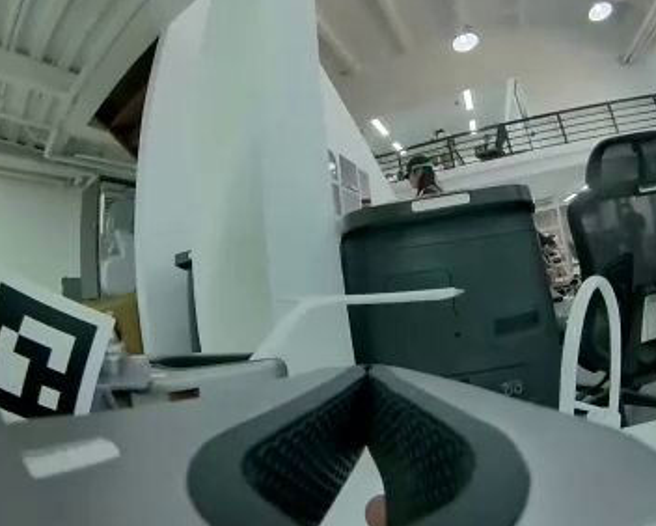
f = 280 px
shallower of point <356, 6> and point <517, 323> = Point <517, 323>
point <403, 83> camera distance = 5.15 m
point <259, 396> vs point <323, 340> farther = Point <323, 340>
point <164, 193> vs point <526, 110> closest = Point <164, 193>
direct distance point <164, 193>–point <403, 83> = 5.80 m
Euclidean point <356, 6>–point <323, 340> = 5.79 m
